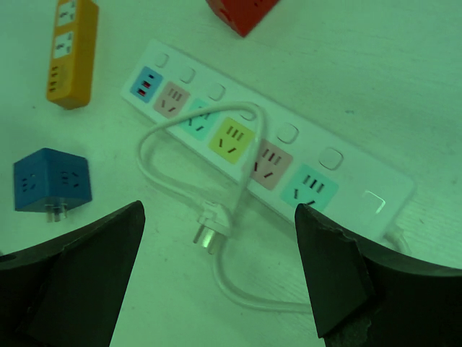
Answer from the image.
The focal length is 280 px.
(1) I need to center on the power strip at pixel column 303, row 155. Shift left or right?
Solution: Right
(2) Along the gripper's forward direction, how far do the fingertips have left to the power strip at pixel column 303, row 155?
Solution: 0.078 m
